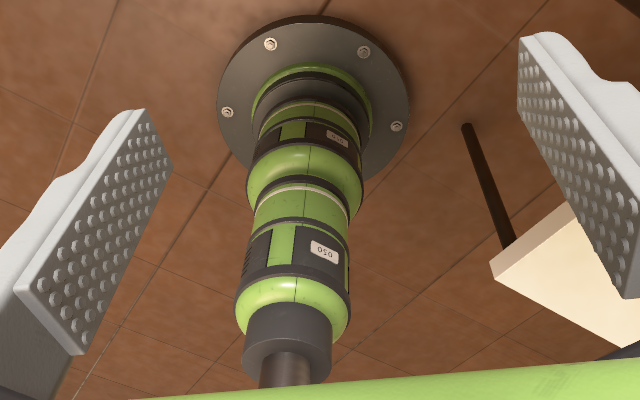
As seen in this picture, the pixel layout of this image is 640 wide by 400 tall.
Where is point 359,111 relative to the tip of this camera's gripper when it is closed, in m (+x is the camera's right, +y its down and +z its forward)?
(0.077, -0.152, 0.853)

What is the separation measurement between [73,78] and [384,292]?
3.297ft

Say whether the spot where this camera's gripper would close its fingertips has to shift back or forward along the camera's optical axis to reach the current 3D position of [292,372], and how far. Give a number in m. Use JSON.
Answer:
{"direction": "forward", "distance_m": 0.427}

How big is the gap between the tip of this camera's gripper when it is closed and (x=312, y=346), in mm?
480

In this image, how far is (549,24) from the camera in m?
0.98

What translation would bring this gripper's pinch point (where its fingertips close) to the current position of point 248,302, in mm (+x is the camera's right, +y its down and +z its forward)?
(-93, 157, 488)

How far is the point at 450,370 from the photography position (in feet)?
5.71

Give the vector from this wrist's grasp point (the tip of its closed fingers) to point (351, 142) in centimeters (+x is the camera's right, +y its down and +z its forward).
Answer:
(5.4, -7.7, 74.7)

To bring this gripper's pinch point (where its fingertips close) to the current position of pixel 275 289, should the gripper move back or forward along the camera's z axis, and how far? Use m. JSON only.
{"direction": "forward", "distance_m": 0.473}

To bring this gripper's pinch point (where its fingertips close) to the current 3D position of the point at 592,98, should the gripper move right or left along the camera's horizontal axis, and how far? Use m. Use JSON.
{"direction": "right", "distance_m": 0.051}

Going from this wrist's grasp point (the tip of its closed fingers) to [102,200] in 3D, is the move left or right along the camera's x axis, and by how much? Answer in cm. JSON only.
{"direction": "left", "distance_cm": 5.4}

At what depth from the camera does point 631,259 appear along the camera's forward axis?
82 millimetres

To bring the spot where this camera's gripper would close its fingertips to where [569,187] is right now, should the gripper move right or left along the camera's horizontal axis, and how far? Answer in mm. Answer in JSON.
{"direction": "right", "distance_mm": 51}

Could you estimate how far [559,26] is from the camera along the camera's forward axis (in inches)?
38.73

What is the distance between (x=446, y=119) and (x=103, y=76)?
2.521 ft

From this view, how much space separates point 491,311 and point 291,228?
1.06 meters

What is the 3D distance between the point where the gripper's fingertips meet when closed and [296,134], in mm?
704

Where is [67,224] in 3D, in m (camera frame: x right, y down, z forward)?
(-0.054, 0.005, 0.106)

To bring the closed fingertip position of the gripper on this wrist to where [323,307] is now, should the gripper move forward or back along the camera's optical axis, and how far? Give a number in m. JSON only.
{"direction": "forward", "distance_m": 0.482}

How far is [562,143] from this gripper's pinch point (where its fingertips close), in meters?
0.06
